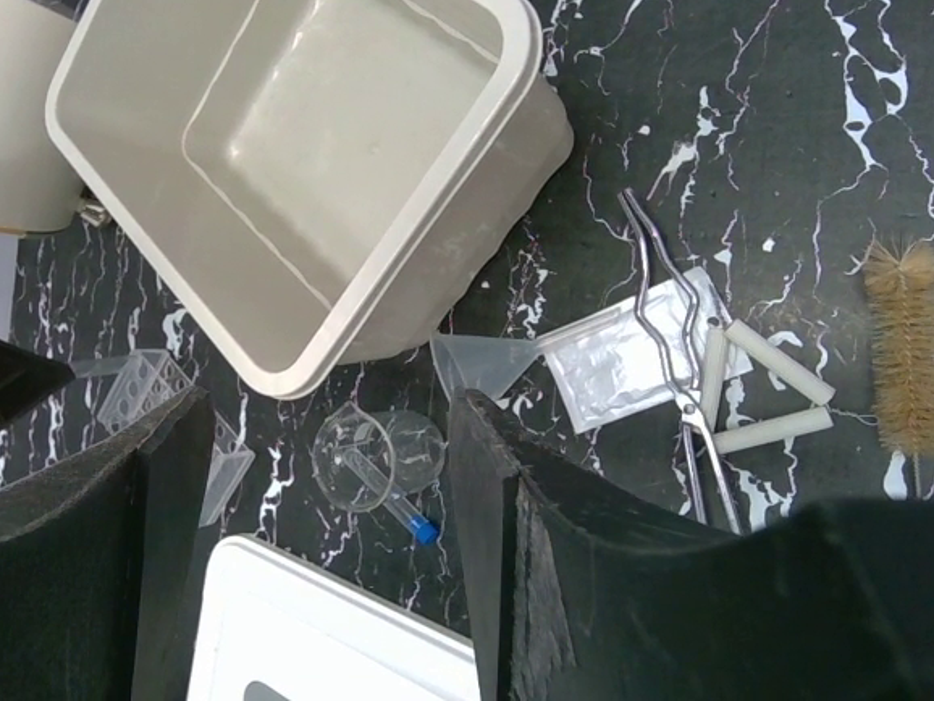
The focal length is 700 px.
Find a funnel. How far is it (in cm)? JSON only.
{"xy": [479, 362], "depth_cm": 40.9}
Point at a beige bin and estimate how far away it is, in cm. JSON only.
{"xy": [312, 131], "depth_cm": 51.6}
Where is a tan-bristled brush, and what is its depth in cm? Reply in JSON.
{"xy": [902, 293], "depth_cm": 30.1}
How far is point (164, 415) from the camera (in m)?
0.122
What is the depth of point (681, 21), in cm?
37.9
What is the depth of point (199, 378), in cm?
57.5
